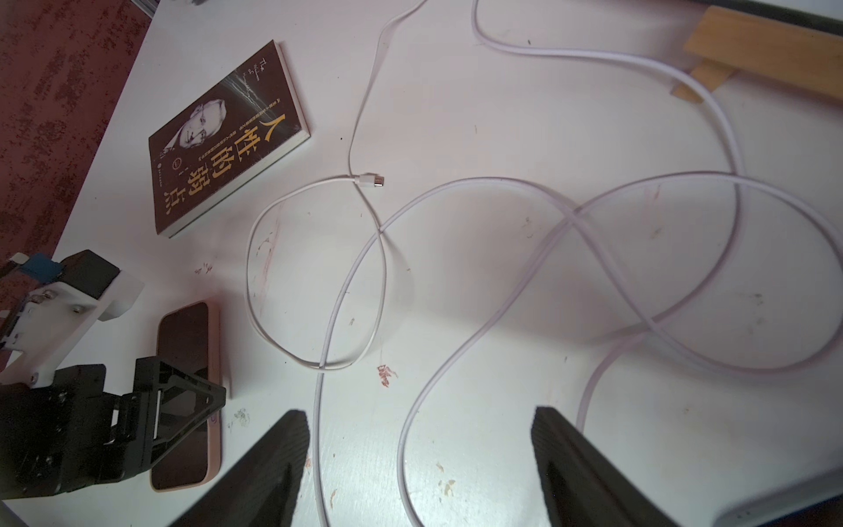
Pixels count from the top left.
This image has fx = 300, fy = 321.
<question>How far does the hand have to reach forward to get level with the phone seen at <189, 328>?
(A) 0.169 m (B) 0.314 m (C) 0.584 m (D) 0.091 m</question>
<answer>A</answer>
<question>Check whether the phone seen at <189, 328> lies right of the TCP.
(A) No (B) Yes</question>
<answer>A</answer>
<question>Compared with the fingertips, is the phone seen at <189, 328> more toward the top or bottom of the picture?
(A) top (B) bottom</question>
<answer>A</answer>
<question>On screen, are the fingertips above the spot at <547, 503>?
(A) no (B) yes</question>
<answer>B</answer>
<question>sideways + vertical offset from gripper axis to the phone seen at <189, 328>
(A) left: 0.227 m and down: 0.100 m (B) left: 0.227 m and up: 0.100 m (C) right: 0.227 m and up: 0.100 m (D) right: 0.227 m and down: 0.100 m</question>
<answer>A</answer>
